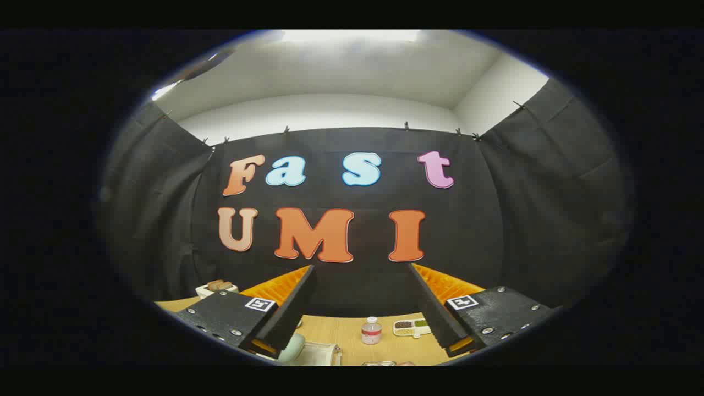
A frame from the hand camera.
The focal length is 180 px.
Looking at this photo, what's the depth of the surface at (316, 155), in cm? Format: JSON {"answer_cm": 91.6}
What distance is the surface at (247, 95) from the camera at, in cm? Format: JSON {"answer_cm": 132.1}
What distance separates the surface at (357, 303) from the camera, in cm? Format: JSON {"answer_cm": 67.8}
What's the range from the camera to the surface at (322, 88), in cm? Format: JSON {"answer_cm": 146.0}
